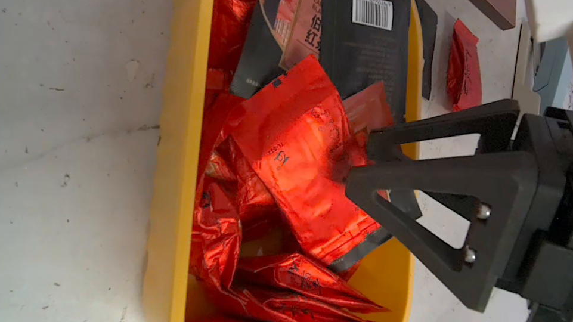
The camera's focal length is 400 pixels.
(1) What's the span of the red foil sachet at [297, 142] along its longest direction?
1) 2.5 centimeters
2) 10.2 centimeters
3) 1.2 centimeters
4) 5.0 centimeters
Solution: 2
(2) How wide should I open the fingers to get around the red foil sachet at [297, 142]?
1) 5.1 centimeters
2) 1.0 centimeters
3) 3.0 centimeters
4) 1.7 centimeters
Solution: 1
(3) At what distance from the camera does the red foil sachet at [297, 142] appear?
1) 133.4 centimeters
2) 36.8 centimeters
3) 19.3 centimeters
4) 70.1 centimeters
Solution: 3
